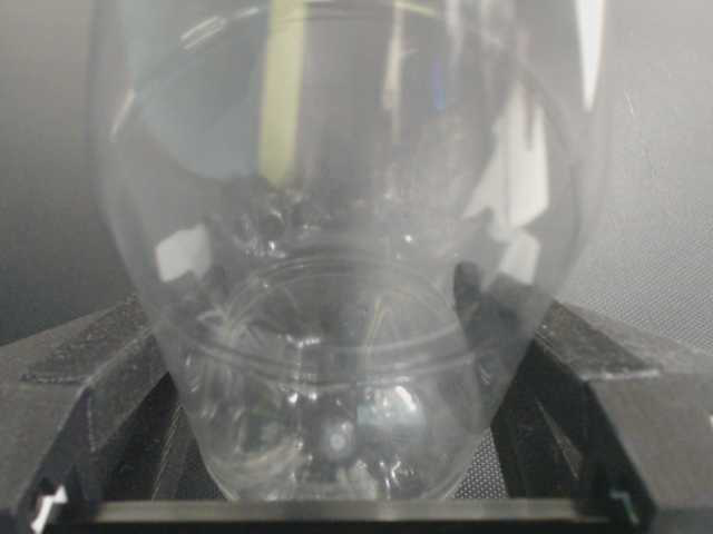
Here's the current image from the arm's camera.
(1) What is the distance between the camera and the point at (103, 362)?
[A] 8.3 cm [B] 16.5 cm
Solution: A
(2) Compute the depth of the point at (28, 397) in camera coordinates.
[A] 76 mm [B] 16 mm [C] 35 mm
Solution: A
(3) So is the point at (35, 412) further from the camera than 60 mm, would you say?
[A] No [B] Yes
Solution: B
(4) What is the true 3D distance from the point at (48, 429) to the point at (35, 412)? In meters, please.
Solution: 0.004 m.
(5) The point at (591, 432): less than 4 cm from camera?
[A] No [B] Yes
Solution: A
